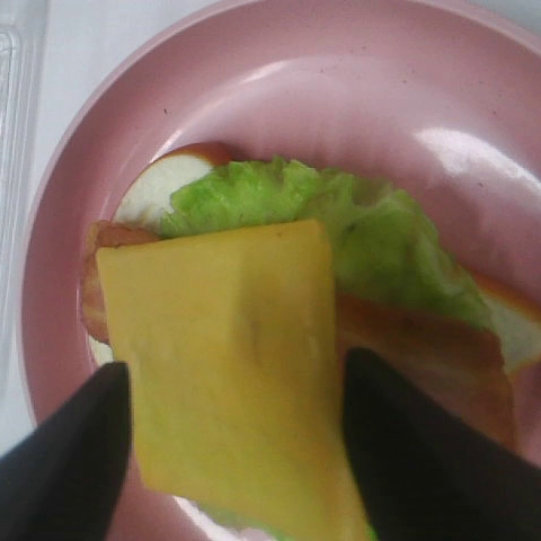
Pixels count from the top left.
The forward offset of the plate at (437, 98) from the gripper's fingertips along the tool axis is 5.2 centimetres.
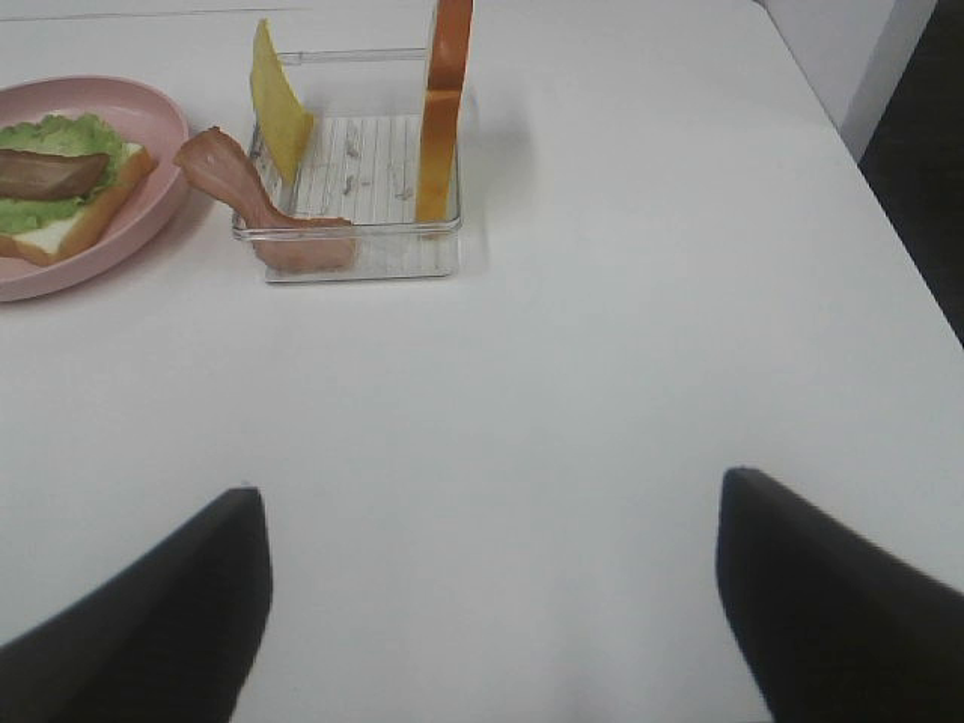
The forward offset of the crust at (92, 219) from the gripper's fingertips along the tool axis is 37.5 centimetres.
